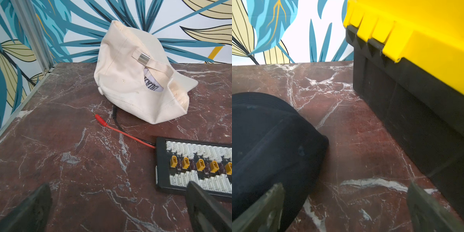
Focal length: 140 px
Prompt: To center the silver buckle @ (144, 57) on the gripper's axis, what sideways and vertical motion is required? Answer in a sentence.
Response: Centering the claw on the silver buckle @ (144, 57) means moving it 0.057 m to the right and 0.051 m up.

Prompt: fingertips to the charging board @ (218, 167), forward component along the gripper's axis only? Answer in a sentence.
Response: The forward offset of the charging board @ (218, 167) from the gripper's fingertips along the gripper's axis is 0.062 m.

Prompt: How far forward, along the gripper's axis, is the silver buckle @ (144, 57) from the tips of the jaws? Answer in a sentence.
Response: The silver buckle @ (144, 57) lies ahead of the gripper tips, along the gripper axis, by 0.243 m.

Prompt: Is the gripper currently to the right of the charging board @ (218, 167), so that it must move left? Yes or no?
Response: no

